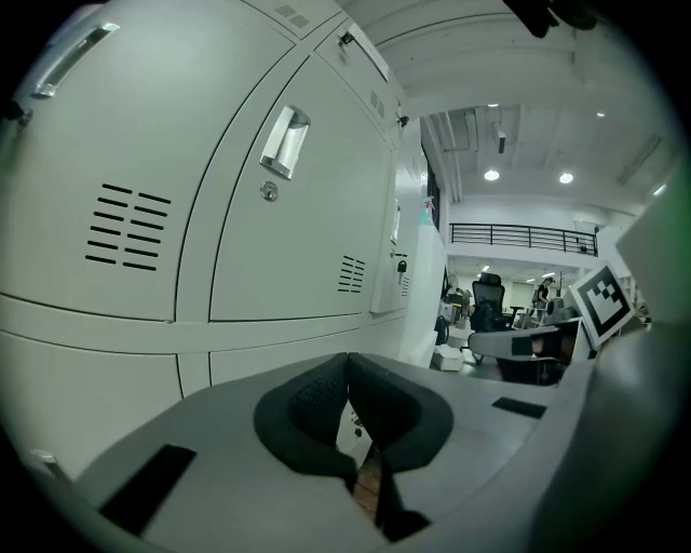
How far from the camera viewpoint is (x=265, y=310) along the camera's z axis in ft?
0.567

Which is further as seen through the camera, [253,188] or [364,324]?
[364,324]

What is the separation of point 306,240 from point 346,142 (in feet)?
0.649

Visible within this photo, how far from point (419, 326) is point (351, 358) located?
59.3cm

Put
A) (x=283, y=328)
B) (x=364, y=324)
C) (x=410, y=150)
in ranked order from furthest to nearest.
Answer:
(x=410, y=150) > (x=364, y=324) > (x=283, y=328)

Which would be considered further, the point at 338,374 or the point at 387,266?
the point at 387,266

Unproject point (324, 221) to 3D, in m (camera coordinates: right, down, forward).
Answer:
(-0.032, -0.078, 0.227)

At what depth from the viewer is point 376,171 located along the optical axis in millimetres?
323

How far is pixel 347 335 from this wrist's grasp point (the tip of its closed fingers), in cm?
20.0

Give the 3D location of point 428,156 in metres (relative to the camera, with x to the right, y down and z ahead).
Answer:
(2.264, -3.322, 3.650)

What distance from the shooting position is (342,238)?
0.261m

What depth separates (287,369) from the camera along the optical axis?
8.2 centimetres

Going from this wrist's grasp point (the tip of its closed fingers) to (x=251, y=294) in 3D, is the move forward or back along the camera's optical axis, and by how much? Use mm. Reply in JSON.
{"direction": "forward", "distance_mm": 49}

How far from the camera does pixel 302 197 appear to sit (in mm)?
194

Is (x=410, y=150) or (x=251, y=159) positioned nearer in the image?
(x=251, y=159)

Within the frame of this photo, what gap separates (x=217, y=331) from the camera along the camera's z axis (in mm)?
133

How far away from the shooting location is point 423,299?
0.588 meters

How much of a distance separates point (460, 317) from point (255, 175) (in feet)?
14.749

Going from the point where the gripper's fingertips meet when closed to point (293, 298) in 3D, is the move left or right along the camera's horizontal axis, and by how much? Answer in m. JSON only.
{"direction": "left", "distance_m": 0.076}

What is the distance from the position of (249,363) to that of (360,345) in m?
0.235

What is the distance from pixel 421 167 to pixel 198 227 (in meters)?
0.839

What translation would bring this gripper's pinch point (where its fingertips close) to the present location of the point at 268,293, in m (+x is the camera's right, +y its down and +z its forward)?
(-0.096, -0.033, 0.064)

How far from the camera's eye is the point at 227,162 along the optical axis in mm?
118

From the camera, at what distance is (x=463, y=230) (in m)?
5.042

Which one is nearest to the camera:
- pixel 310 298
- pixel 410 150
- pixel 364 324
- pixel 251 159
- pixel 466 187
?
pixel 251 159

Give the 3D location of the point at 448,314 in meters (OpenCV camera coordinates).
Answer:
(2.410, 0.926, 3.433)

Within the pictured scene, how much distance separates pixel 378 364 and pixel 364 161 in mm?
343
